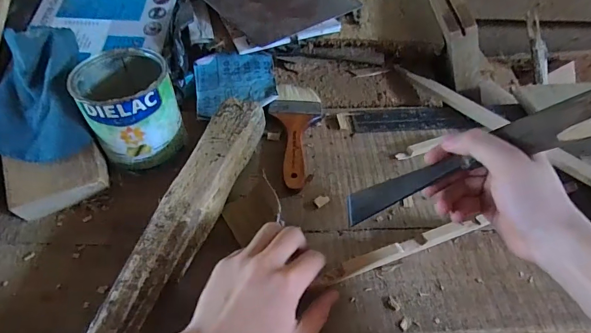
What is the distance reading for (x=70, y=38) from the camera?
0.479 meters

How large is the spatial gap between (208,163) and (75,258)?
0.163m

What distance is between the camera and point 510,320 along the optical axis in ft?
1.101

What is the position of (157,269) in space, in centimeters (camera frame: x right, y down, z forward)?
(-11.9, 8.9, 32.4)

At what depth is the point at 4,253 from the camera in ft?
1.256

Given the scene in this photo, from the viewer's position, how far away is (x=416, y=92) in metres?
0.565

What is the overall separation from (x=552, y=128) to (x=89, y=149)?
435 millimetres

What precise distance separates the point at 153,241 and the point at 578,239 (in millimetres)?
329

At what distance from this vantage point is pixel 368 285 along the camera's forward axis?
357 mm

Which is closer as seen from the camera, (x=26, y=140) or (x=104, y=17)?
(x=26, y=140)

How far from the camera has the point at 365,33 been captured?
555mm

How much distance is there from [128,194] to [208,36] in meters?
0.254

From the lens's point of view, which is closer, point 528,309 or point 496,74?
point 528,309

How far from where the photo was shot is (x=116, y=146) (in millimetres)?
415

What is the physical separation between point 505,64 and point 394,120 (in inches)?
20.65

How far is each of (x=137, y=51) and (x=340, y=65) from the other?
0.305 meters

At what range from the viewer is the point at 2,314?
34.7 cm

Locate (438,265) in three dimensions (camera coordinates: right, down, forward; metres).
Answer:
(0.140, 0.097, 0.367)

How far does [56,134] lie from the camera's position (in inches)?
15.92

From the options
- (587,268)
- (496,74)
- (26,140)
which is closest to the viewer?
(587,268)

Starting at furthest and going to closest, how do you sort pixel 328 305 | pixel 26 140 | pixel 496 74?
pixel 496 74 > pixel 26 140 > pixel 328 305

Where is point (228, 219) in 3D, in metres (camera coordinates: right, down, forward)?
(-0.071, 0.056, 0.402)
